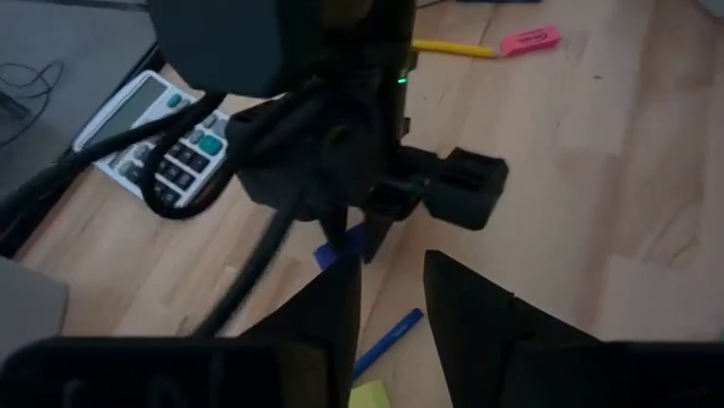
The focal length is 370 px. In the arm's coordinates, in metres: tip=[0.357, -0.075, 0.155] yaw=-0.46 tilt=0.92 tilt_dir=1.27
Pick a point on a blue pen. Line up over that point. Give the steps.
Blue pen: at (411, 319)
Where the gripper would land: (429, 361)
Error right in the picture ≈ -0.010 m
Error up in the picture ≈ 0.026 m
Picture right, in the arm's axes = (cos(yaw), sin(yaw)) = (cos(-0.46), sin(-0.46)) = (0.896, -0.444)
Picture up, in the arm's axes = (-sin(yaw), cos(yaw)) = (0.444, 0.896)
Move = error right × picture right + error up × picture up = -0.010 × (0.896, -0.444) + 0.026 × (0.444, 0.896) = (0.003, 0.028) m
New position = tip + move = (0.357, -0.075) + (0.003, 0.028) = (0.360, -0.047) m
Distance to move = √(0.003² + 0.028²) = 0.028 m
Lined up before the move (within 0.02 m)? 0.028 ≥ 0.02, so no
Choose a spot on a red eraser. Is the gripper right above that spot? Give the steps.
Red eraser: at (541, 39)
Where the gripper would land: (429, 361)
Error right in the picture ≈ 0.128 m
Error up in the picture ≈ 0.269 m
Picture right, in the arm's axes = (cos(yaw), sin(yaw)) = (cos(-0.46), sin(-0.46)) = (0.896, -0.444)
Picture up, in the arm's axes = (-sin(yaw), cos(yaw)) = (0.444, 0.896)
Move = error right × picture right + error up × picture up = 0.128 × (0.896, -0.444) + 0.269 × (0.444, 0.896) = (0.234, 0.184) m
New position = tip + move = (0.357, -0.075) + (0.234, 0.184) = (0.591, 0.109) m
Distance to move = √(0.234² + 0.184²) = 0.298 m
Lined up (within 0.02 m)? 0.298 ≥ 0.02, so no
